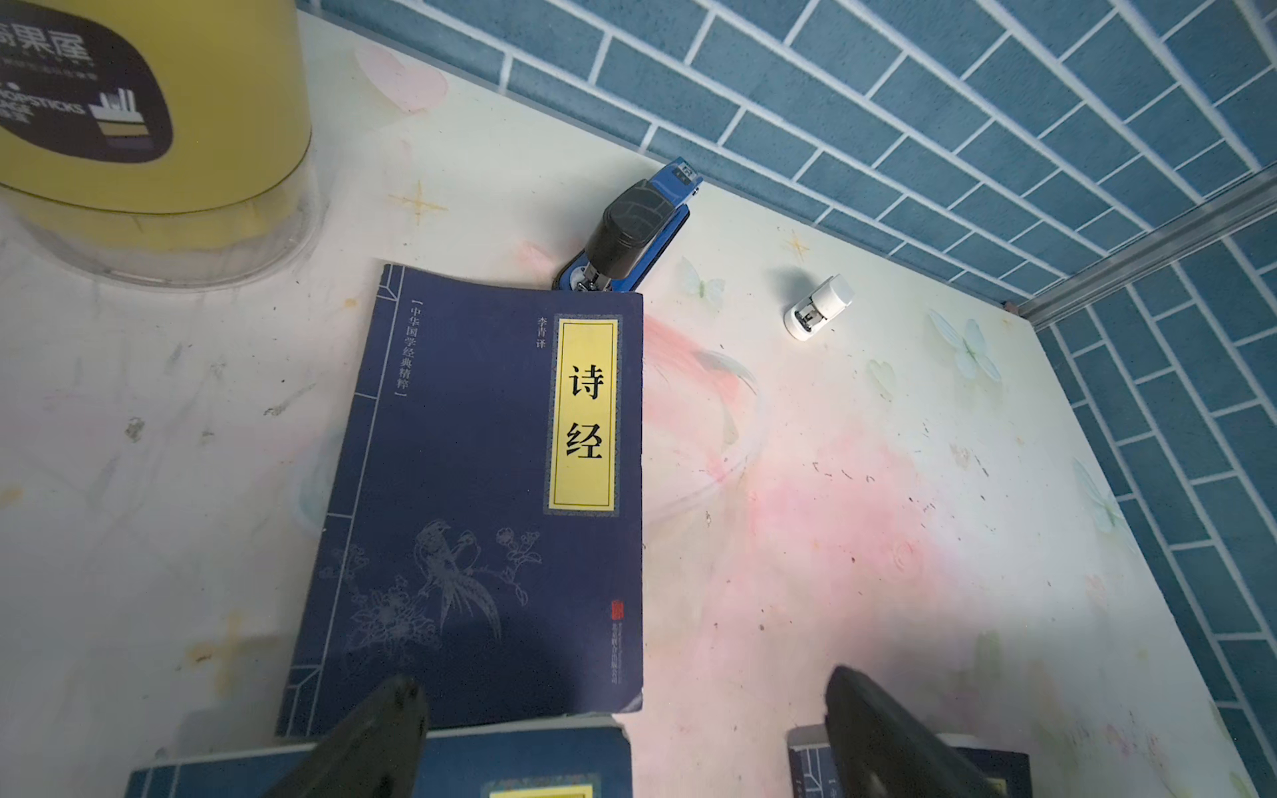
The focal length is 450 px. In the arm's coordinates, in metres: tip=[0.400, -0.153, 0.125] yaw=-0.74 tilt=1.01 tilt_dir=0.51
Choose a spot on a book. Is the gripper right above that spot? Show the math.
Book: at (476, 583)
Going straight down, the gripper lands at: (509, 674)
Offset right in the image: about -0.018 m
Offset up in the image: about 0.031 m
Image right, in the arm's axes = (cos(yaw), sin(yaw)) = (cos(-0.74), sin(-0.74)) = (0.738, -0.674)
Image up, in the arm's axes = (-sin(yaw), cos(yaw)) = (0.674, 0.738)
Move = offset right * image right + offset up * image up = -0.018 * (0.738, -0.674) + 0.031 * (0.674, 0.738) = (0.008, 0.035) m
New position = tip + move = (0.400, -0.153) + (0.008, 0.035) = (0.408, -0.118) m
Length of the move = sqrt(0.008^2 + 0.035^2) = 0.036 m
Lined up (within 0.02 m)? 0.036 >= 0.02, so no
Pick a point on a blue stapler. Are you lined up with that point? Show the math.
Blue stapler: at (640, 223)
Going straight down, the gripper lands at: (509, 674)
Offset right in the image: about 0.033 m
Offset up in the image: about 0.195 m
Image right, in the arm's axes = (cos(yaw), sin(yaw)) = (cos(-0.74), sin(-0.74)) = (0.738, -0.674)
Image up, in the arm's axes = (-sin(yaw), cos(yaw)) = (0.674, 0.738)
Move = offset right * image right + offset up * image up = 0.033 * (0.738, -0.674) + 0.195 * (0.674, 0.738) = (0.156, 0.122) m
New position = tip + move = (0.400, -0.153) + (0.156, 0.122) = (0.556, -0.031) m
Length of the move = sqrt(0.156^2 + 0.122^2) = 0.198 m
Lined up (within 0.02 m)? 0.198 >= 0.02, so no
